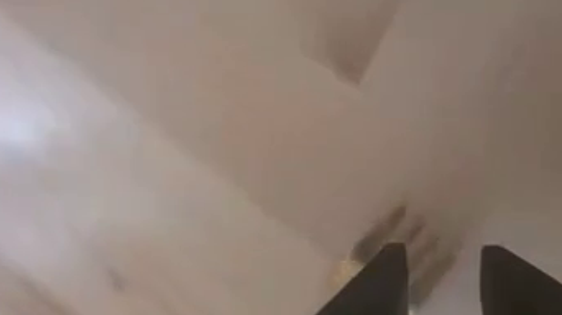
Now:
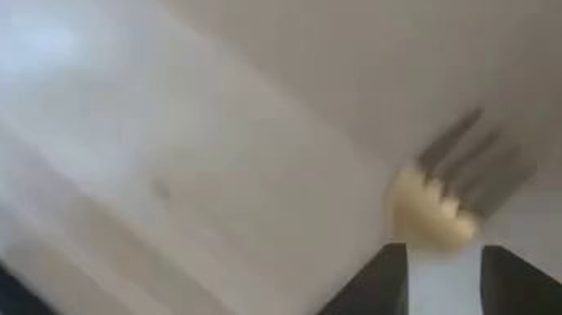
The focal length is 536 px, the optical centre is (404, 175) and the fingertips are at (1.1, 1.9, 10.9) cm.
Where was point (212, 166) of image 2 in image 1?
[159, 251]
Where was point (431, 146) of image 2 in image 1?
[365, 239]
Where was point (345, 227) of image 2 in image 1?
[289, 312]
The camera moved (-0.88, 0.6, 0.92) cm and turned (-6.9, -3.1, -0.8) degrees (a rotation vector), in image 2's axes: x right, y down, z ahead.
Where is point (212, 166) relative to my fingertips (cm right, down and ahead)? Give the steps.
In image 1: (159, 251)
Lens distortion: small
Corrected for the turn = (159, 251) rotated by (6.9, 3.1, 0.8) degrees = (195, 182)
Shift in x = 195 - 212 = -17 px
Pixels from centre = 195 - 404 = -209 px
Depth = (focal length * move right - pixels from centre * move ahead) / shift = (536 * (-0.88) - (-209) * 0.92) / (-17) = (-471.68 - (-192.28)) / (-17) = -279.4 / (-17) = 16.4 cm
Right of the camera = (x - centre x) * depth / focal length = (212 - 404) * 16.4 / 536 = -5.9 cm
Down from the camera = (y - centre y) * depth / focal length = (166 - 175) * 16.4 / 536 = -0.3 cm
Offset = (right, down, depth) - fingertips = (-5.9, -0.3, 16.4) - (1.1, 1.9, 10.9) = (-7.0, -2.2, 5.5) cm
If I closed now, would that point be between the fingertips? no
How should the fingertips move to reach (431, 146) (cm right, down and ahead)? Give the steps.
In image 1: (365, 239)
Lens distortion: small
Corrected for the turn = (365, 239) rotated by (6.9, 3.1, 0.8) degrees = (394, 174)
Shift in x = 394 - 431 = -37 px
Pixels from centre = 394 - 404 = -10 px
Depth = (focal length * move right - pixels from centre * move ahead) / shift = (536 * (-0.88) - (-10) * 0.92) / (-37) = (-471.68 - (-9.2)) / (-37) = -462.48 / (-37) = 12.5 cm
Right of the camera = (x - centre x) * depth / focal length = (431 - 404) * 12.5 / 536 = 0.6 cm
Down from the camera = (y - centre y) * depth / focal length = (146 - 175) * 12.5 / 536 = -0.7 cm
Offset = (right, down, depth) - fingertips = (0.6, -0.7, 12.5) - (1.1, 1.9, 10.9) = (-0.5, -2.6, 1.6) cm
If I closed now, would that point be between the fingertips? no
